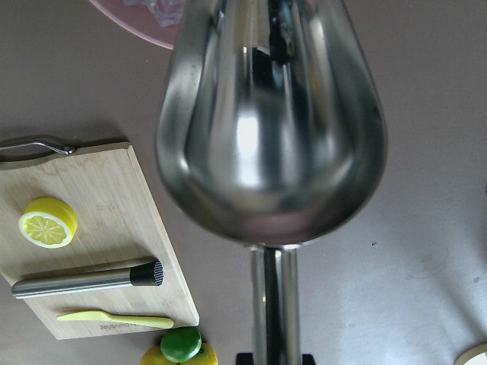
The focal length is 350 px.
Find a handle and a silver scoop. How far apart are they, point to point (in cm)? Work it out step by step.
Handle: pixel (160, 322), depth ~ 52.9 cm
Silver scoop: pixel (271, 133), depth ~ 10.8 cm
Gap across the image ~ 26.4 cm
Depth gap = 52.9 - 10.8 = 42.1 cm
Distance = sqrt(gap across the image**2 + depth gap**2) = sqrt(26.4**2 + 42.1**2) = 49.7 cm
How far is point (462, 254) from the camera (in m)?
0.490
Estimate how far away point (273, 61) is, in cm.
10.8
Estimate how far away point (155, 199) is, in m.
0.425
